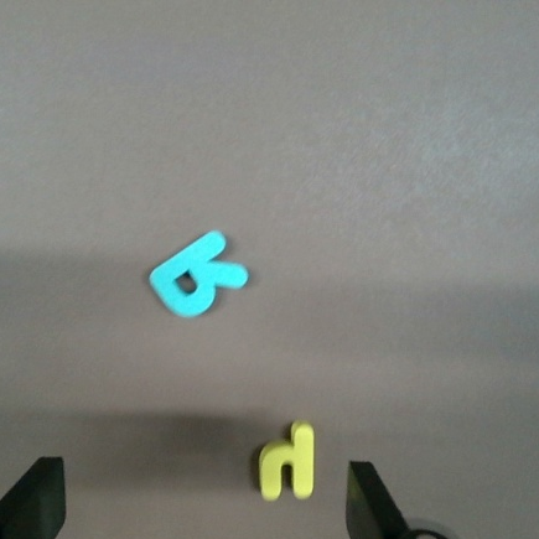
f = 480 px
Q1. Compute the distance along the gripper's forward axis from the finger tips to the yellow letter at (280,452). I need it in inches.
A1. 1.8

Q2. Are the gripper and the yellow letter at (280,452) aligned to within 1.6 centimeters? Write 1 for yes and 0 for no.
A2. 0

